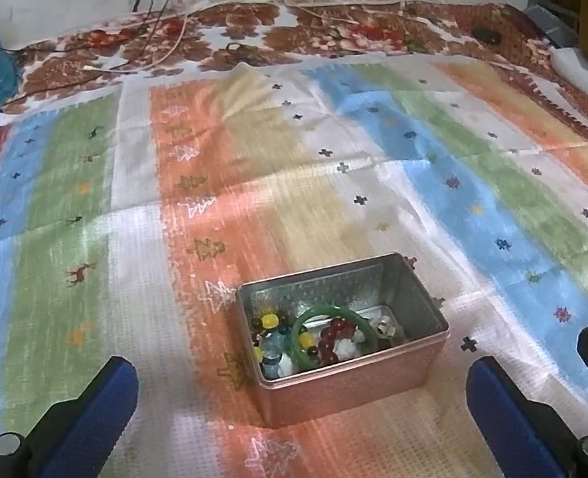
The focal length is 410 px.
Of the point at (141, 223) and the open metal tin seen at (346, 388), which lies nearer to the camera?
open metal tin seen at (346, 388)
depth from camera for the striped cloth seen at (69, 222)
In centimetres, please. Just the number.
43
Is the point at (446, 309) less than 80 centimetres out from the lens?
yes
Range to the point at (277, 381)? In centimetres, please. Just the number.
25
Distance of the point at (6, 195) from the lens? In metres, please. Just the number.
0.49
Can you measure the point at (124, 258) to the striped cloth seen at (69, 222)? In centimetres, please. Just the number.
10
